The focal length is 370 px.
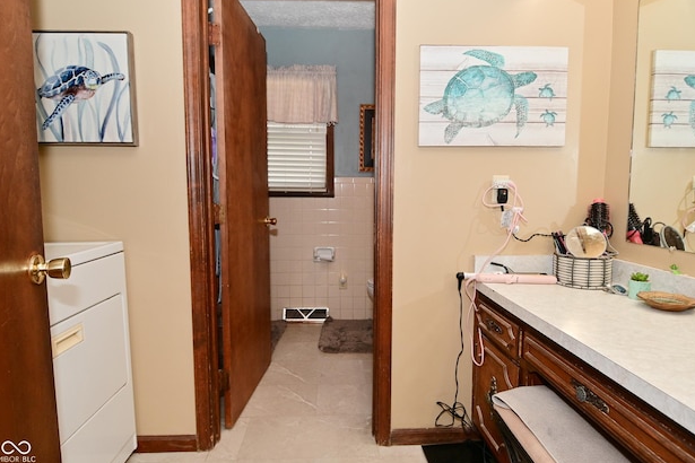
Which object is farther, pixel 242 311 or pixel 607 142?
pixel 242 311

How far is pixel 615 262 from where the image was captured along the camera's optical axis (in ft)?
5.27

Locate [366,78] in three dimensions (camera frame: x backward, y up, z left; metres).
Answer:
(-3.34, 1.38, -0.17)

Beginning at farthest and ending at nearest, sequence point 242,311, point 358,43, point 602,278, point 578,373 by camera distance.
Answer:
point 358,43, point 242,311, point 602,278, point 578,373

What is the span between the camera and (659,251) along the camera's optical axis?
144cm

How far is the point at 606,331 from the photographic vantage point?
1042 millimetres

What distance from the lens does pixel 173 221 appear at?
1.65 m

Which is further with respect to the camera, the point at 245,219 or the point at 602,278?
the point at 245,219

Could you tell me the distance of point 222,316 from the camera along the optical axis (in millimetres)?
1841

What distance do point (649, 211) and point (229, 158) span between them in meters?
1.83

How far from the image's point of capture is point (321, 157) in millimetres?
3411

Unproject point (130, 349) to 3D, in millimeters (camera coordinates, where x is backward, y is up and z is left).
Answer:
(-1674, -529, 974)

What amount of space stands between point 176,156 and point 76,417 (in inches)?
41.1

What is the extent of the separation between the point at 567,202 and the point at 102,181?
209 cm

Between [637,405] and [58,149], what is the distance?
2168 mm

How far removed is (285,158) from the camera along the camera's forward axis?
3.42m

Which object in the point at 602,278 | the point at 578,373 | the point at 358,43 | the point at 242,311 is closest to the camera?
the point at 578,373

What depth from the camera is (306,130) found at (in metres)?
3.40

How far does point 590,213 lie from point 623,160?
0.25 m

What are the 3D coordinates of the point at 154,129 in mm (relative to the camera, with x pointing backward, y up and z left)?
(-1616, 445, 840)

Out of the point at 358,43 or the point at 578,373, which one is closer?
the point at 578,373

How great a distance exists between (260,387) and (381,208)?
4.66 ft

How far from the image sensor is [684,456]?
70cm
